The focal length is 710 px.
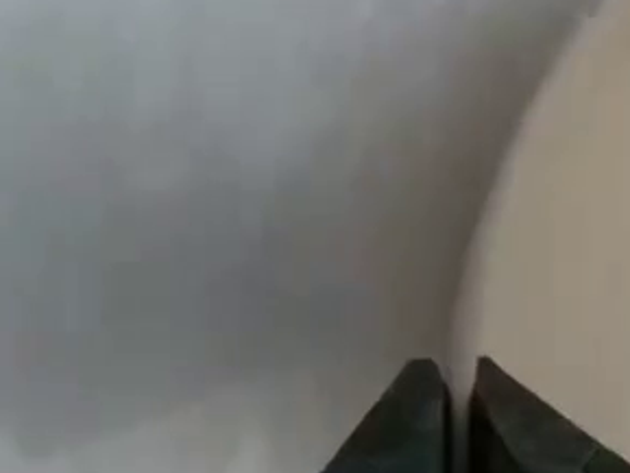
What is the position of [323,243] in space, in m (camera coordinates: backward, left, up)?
(-0.119, -0.002, -0.001)

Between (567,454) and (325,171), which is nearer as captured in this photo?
(567,454)

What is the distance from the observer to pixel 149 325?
10.9 cm

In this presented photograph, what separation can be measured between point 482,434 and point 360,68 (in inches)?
2.54

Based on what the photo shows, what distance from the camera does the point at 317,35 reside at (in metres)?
0.114

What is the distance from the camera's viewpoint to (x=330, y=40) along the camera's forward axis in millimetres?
115

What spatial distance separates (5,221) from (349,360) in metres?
0.059

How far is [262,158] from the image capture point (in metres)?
0.113

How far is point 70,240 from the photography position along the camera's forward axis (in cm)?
10.3

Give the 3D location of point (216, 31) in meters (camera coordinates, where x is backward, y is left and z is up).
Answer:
(-0.107, 0.014, 0.030)

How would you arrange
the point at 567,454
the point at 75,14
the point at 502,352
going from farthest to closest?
the point at 502,352 > the point at 75,14 > the point at 567,454

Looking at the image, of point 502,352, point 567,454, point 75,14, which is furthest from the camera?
point 502,352

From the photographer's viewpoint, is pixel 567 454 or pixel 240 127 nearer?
pixel 567 454

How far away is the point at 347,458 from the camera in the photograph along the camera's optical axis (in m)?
0.071

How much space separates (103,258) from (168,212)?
1.1 cm

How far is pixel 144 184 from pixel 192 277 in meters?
0.016

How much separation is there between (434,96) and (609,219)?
39mm

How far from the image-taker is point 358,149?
11.9 centimetres

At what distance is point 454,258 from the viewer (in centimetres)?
13.4

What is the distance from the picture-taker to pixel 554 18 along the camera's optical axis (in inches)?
5.27

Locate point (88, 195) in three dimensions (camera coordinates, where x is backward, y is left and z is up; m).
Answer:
(-0.103, 0.032, 0.006)
